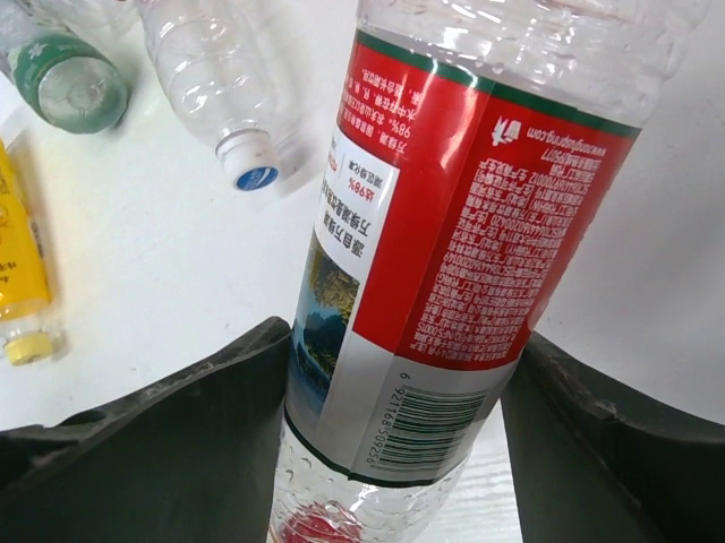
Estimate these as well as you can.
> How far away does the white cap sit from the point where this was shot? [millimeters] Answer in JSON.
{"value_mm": 271}
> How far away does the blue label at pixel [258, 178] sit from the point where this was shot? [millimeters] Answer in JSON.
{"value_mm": 281}
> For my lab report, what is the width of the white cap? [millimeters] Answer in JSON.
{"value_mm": 29}
